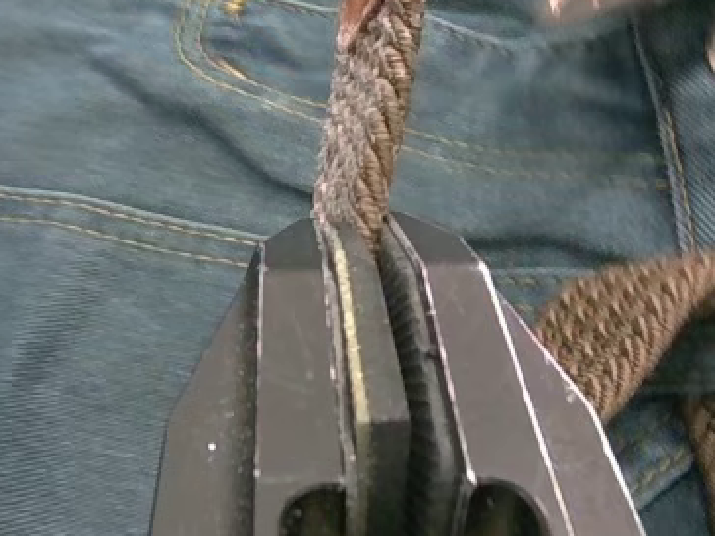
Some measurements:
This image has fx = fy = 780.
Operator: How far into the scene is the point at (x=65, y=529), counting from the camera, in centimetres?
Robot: The camera is 14 centimetres from the point at (x=65, y=529).
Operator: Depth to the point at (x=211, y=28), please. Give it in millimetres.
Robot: The point at (x=211, y=28) sits about 186 millimetres away.
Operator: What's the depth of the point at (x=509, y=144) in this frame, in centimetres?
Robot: That's 18 centimetres.
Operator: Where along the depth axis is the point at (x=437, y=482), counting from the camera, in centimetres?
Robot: About 6 centimetres from the camera.
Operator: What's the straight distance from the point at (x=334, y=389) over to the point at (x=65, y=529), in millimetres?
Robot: approx 96 millimetres
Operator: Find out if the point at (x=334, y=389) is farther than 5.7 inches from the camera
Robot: no
